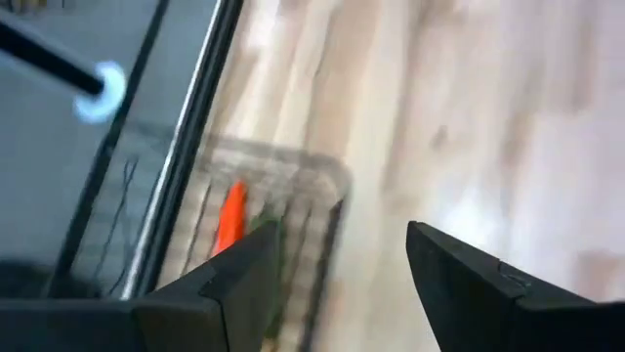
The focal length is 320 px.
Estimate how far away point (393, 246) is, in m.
0.31
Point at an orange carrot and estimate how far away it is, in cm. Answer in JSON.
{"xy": [232, 209], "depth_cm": 34.8}
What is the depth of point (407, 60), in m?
0.35
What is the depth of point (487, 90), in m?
0.32
